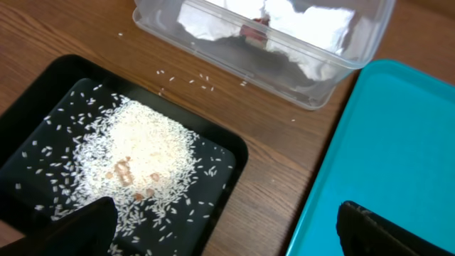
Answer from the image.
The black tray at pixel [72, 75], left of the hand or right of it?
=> left
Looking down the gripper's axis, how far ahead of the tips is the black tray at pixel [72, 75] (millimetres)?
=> approximately 239 millimetres
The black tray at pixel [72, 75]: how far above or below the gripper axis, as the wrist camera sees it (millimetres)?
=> up: 1 millimetre
